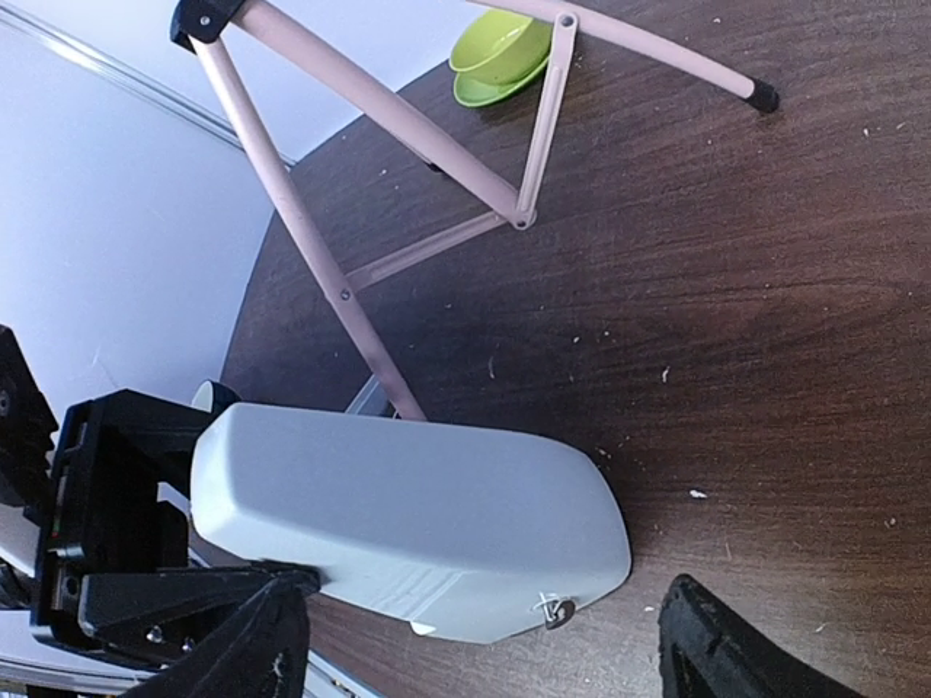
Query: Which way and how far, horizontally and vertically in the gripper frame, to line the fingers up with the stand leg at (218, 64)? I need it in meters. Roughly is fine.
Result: 0.12 meters left, then 0.13 meters up
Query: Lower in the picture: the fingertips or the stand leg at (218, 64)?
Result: the fingertips
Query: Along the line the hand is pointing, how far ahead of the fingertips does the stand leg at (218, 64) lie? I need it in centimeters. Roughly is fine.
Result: 15 centimeters
